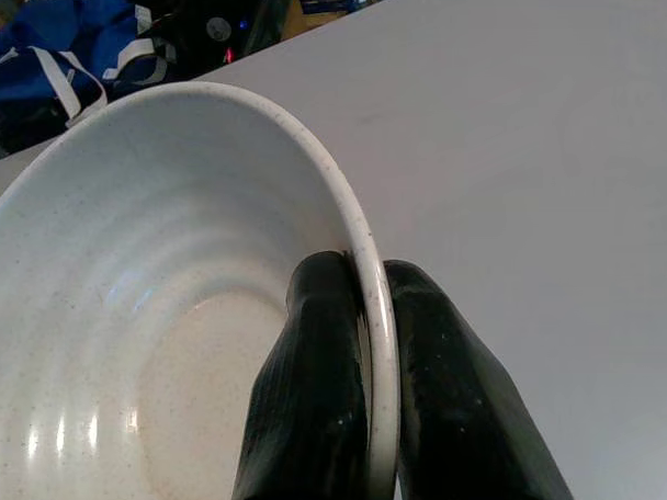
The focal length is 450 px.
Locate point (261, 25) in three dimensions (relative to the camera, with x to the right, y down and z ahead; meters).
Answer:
(-0.132, -0.414, 0.803)

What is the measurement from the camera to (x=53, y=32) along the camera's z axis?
64.0 centimetres

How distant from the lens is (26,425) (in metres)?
0.15

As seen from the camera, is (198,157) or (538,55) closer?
(198,157)

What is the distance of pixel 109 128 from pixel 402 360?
114mm

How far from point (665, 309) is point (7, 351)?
0.768 feet

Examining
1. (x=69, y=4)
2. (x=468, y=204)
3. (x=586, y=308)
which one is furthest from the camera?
(x=69, y=4)

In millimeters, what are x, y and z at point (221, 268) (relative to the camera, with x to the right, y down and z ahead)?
(-38, 6, 149)

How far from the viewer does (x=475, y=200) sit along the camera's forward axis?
230mm

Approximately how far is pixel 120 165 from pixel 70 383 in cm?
7.8

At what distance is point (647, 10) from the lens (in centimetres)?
26.9

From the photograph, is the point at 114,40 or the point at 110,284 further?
the point at 114,40

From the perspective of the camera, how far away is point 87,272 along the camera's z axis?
0.15m

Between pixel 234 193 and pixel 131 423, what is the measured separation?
0.286 feet

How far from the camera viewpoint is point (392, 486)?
0.204ft

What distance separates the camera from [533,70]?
0.28 meters

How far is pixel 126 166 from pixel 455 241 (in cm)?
15.1

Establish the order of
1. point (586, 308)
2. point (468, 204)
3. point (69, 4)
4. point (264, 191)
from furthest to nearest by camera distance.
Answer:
point (69, 4) > point (468, 204) > point (586, 308) > point (264, 191)

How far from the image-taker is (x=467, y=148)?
0.836 feet

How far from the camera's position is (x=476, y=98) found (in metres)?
0.28

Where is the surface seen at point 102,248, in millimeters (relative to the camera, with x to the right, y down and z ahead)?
(-80, -1, 152)
